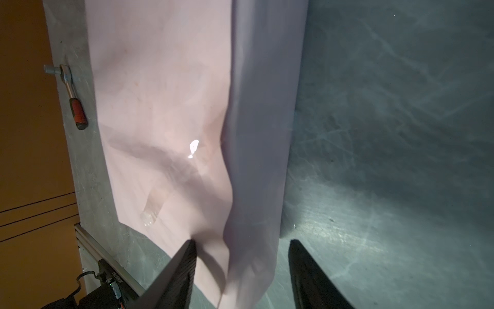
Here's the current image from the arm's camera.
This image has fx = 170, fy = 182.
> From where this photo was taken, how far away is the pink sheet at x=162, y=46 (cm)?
~7.9 cm
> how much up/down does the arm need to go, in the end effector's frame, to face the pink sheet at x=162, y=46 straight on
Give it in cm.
up: 9.1 cm
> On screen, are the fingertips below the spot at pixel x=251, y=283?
no
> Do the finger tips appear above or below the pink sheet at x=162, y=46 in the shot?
below
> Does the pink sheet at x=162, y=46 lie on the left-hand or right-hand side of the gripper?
left
